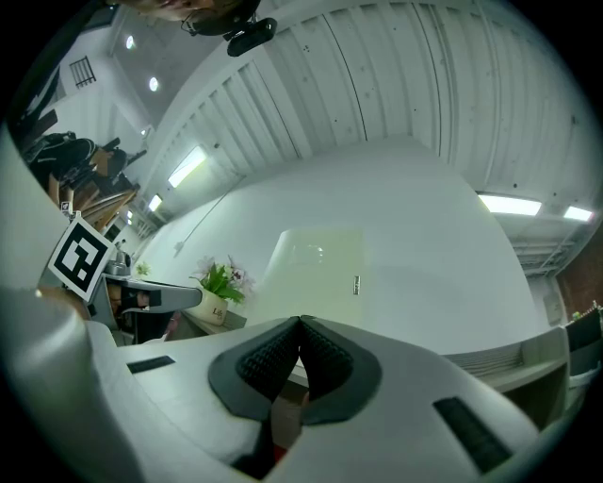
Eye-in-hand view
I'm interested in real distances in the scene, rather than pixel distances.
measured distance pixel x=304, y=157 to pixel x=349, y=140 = 0.51 meters
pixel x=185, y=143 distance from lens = 1.62 meters
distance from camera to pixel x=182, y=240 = 1.25 meters
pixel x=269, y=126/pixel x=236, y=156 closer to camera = Pixel x=269, y=126
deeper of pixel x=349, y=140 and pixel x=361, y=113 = Pixel x=349, y=140
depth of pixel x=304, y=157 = 1.32 meters
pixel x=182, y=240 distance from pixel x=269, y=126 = 1.58 meters
